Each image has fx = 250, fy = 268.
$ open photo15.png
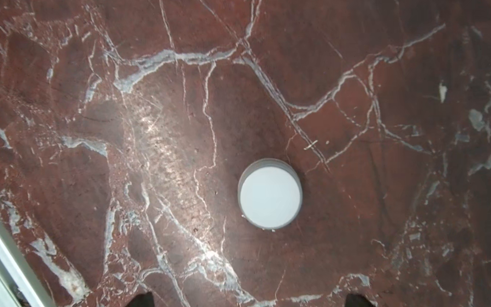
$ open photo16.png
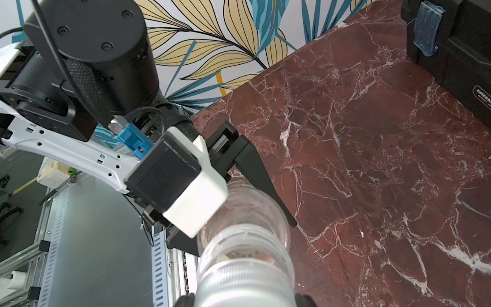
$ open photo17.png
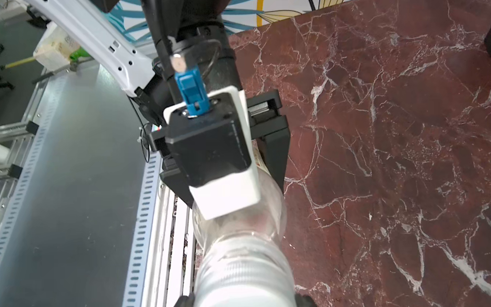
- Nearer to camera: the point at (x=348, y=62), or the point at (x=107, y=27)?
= point at (x=107, y=27)
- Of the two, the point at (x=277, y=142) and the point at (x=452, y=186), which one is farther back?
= point at (x=452, y=186)
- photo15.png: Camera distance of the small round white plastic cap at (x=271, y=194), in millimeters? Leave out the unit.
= 148
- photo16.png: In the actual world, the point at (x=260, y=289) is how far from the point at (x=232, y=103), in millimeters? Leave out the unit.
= 641
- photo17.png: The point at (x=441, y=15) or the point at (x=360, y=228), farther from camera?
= point at (x=441, y=15)
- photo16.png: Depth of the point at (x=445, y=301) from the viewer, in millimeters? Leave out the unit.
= 320
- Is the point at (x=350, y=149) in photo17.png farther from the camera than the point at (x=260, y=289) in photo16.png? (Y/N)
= Y
